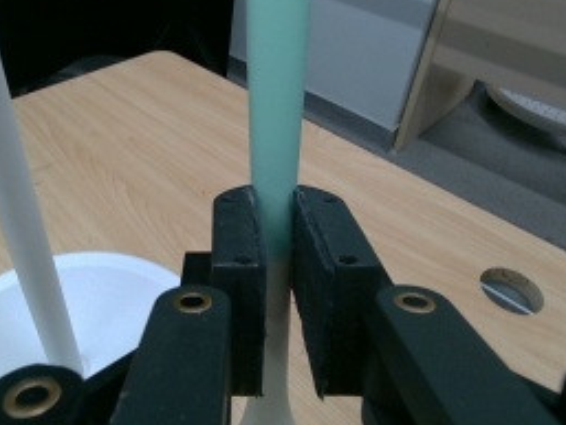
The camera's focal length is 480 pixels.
Looking through the camera, point (x=538, y=179) is about 62.8 inches away.
Comparing the mint-green plastic handle at (x=278, y=75) with point (x=135, y=203), the nearer to the camera is the mint-green plastic handle at (x=278, y=75).
Point (x=223, y=265) lies at roughly 3.0 inches from the camera.
As for point (x=523, y=241) and point (x=498, y=104), the farther away is point (x=498, y=104).
As for point (x=551, y=166) and point (x=399, y=236), the farther away is point (x=551, y=166).
Between the mint-green plastic handle at (x=278, y=75) and point (x=399, y=236), the distance is 15.1 inches.
The actual distance between point (x=498, y=104) and point (x=135, y=203) is close to 65.8 inches.
